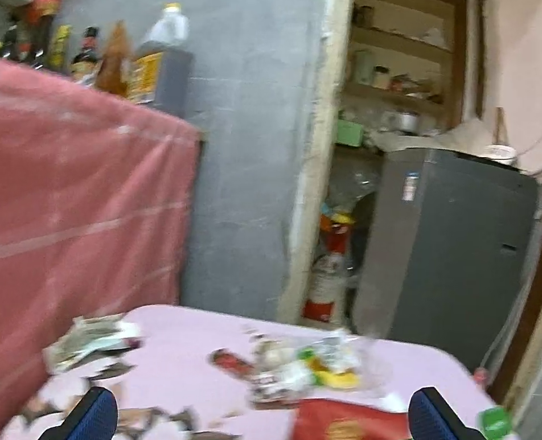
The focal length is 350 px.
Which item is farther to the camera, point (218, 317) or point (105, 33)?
point (105, 33)

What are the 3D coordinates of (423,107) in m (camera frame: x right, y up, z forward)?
(0.888, 0.699, 1.865)

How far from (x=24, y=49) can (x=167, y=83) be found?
1.166 feet

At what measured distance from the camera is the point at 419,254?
105.1 centimetres

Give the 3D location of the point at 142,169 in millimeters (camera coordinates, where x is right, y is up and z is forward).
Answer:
(-159, 68, 416)

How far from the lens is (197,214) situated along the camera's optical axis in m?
0.719

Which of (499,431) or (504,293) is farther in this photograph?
(504,293)

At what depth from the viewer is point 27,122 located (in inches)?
7.88

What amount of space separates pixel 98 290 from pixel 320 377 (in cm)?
25.8

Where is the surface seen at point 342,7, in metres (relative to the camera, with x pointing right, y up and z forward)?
(0.156, 0.481, 0.660)

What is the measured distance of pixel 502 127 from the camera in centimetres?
134.9

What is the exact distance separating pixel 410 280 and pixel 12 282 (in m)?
1.085

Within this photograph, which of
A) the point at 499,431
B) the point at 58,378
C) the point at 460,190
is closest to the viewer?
the point at 499,431

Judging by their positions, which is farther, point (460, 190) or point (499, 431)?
point (460, 190)

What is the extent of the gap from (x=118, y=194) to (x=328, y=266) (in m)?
1.342

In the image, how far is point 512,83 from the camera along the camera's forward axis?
127.1 cm

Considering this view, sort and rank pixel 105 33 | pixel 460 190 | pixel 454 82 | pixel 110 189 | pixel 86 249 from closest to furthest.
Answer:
pixel 86 249
pixel 110 189
pixel 105 33
pixel 460 190
pixel 454 82

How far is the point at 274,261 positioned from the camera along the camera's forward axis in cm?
72.3

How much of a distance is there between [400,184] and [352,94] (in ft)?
2.916

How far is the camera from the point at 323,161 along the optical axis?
0.705 m

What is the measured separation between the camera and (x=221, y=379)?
0.300 m

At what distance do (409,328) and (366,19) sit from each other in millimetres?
1750

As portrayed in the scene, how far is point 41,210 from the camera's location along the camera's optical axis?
9.35 inches
